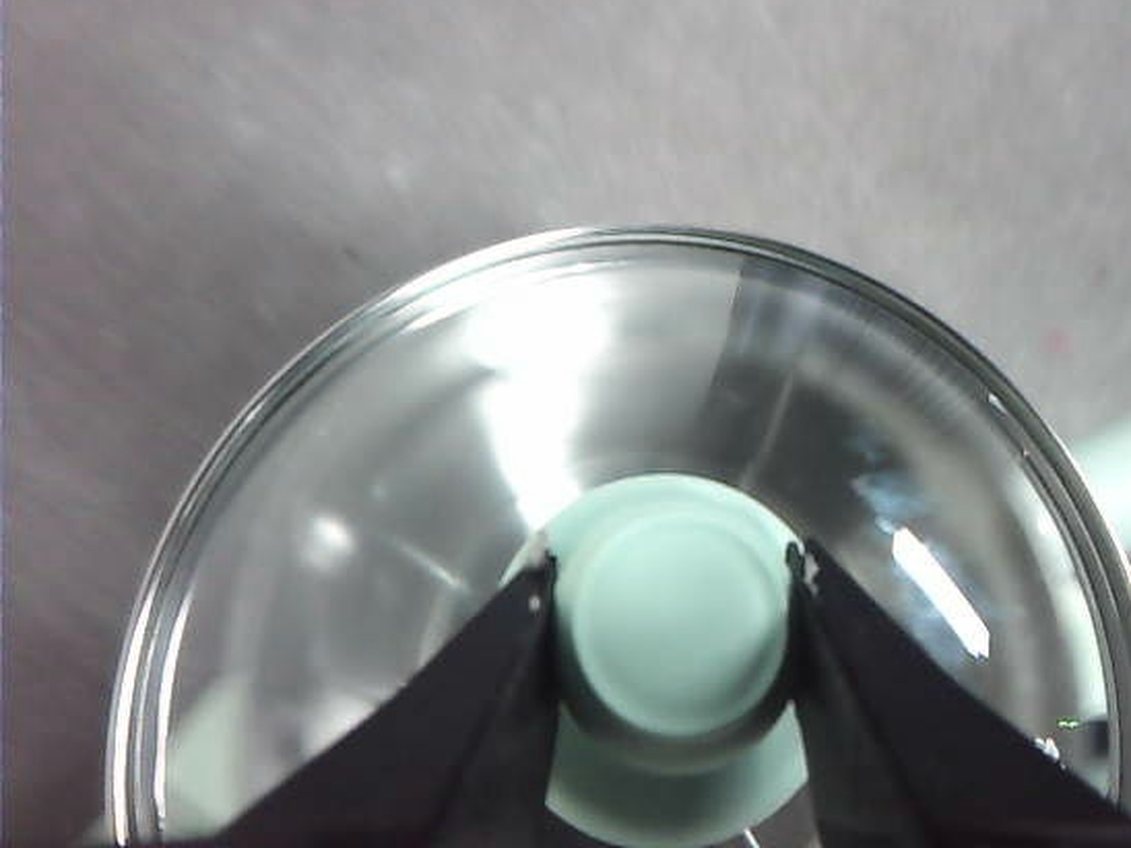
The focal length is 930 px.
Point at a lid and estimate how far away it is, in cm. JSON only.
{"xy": [653, 399], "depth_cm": 19.6}
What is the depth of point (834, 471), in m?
0.19
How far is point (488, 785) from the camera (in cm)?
8.7
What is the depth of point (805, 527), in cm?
18.0
